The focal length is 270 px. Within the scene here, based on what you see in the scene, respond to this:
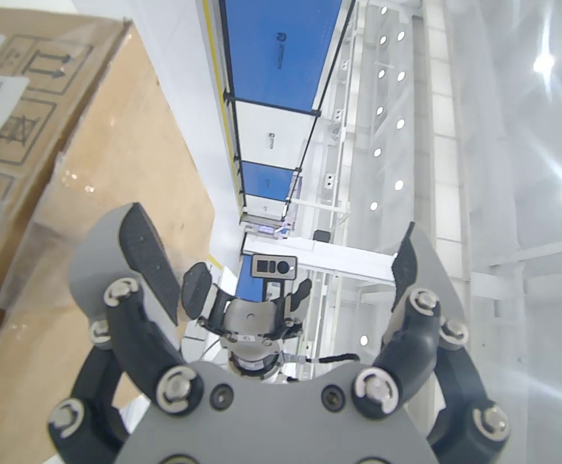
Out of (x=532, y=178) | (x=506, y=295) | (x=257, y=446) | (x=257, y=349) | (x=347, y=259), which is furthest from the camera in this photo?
(x=347, y=259)

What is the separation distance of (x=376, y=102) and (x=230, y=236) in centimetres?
511.2

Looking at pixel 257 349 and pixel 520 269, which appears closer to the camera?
pixel 257 349

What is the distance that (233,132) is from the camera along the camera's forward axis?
3.77 meters

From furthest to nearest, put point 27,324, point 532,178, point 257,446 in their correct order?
point 532,178 > point 27,324 > point 257,446

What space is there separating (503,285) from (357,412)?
5644 mm

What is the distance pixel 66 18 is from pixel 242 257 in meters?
7.13

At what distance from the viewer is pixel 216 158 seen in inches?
129.54

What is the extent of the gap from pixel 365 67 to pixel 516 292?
608.4cm

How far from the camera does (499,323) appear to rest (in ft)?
13.87

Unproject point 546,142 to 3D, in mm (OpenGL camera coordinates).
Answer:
(3643, 1212, -3341)

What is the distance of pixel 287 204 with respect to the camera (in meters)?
5.41

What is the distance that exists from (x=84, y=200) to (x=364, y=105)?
25.351 ft

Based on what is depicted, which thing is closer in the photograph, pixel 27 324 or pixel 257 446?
pixel 257 446

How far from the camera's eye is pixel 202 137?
265.8 centimetres

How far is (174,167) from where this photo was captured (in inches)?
9.17

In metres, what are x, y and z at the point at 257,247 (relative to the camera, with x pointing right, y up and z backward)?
(-0.591, -0.391, -6.882)

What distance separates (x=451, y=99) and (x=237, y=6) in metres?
4.60

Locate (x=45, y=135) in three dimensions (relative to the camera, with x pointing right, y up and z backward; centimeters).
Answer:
(-10.3, 4.2, -10.6)

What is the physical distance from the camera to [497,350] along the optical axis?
4227 millimetres

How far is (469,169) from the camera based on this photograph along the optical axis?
4.61 meters

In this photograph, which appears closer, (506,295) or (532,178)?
(532,178)

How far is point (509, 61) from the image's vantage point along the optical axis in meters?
3.82
